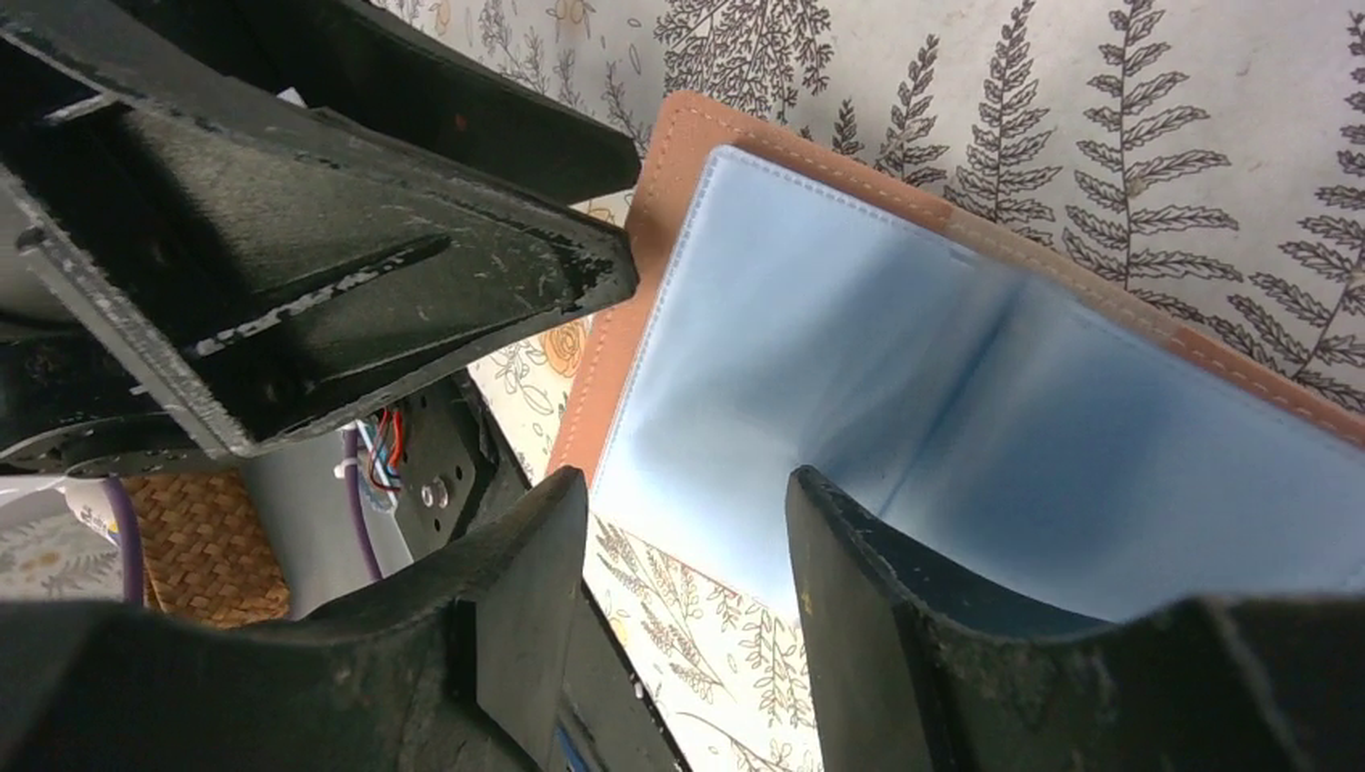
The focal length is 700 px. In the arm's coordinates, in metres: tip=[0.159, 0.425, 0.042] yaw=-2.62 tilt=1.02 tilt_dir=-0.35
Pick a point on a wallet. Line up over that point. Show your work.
Wallet: at (855, 336)
Spot straight below the gripper: (708, 473)
Offset right in the picture ≈ 0.029 m
Offset up in the picture ≈ 0.031 m
Picture right, in the arm's axes = (cos(yaw), sin(yaw)) = (cos(-2.62), sin(-2.62)) = (-0.867, -0.498)
Picture up, in the arm's axes = (-sin(yaw), cos(yaw)) = (0.498, -0.867)
Move = offset right · picture right + offset up · picture up = 0.029 · (-0.867, -0.498) + 0.031 · (0.498, -0.867) = (-0.010, -0.041) m
Goal = tip + move = (0.159, 0.425) + (-0.010, -0.041) = (0.149, 0.384) m
Length of the move = √((-0.010)² + (-0.041)²) = 0.042 m
Lined up already (within 0.02 m)? 0.042 ≥ 0.02, so no
